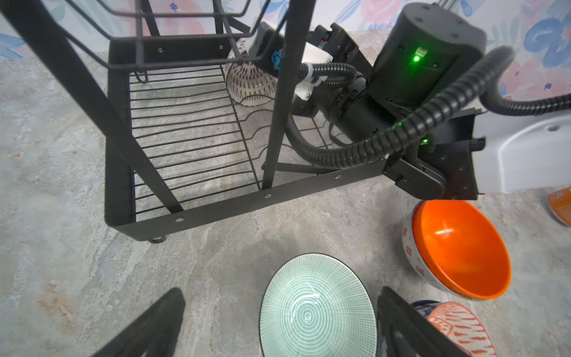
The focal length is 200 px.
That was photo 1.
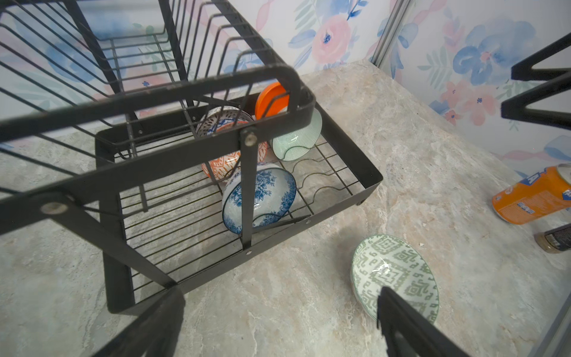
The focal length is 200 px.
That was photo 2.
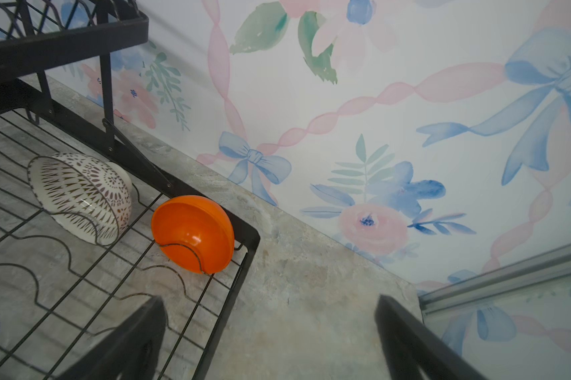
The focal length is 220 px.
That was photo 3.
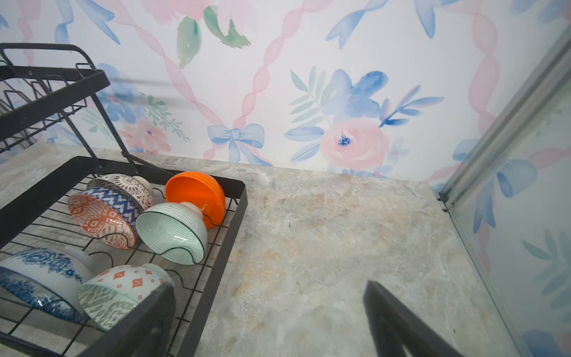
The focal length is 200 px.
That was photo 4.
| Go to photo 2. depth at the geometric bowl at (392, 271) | 317 mm |
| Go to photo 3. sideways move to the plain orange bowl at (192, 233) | left 106 mm |
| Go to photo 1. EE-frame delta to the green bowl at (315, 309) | right 41 mm / down 135 mm / forward 82 mm |
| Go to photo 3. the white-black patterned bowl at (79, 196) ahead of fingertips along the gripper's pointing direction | 192 mm |
